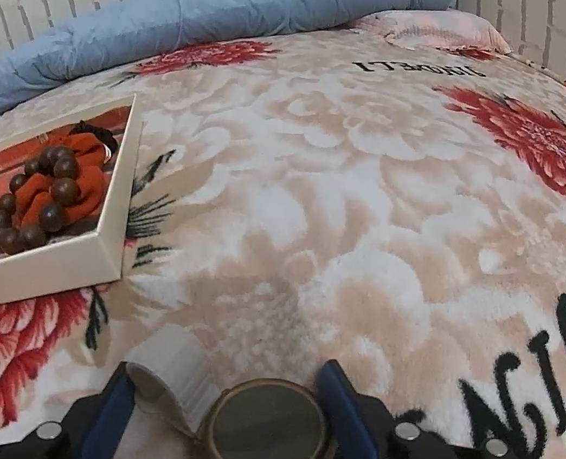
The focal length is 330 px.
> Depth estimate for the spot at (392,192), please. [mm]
203 mm
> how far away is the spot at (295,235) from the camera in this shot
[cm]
17.8 cm
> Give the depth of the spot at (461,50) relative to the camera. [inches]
25.1 in
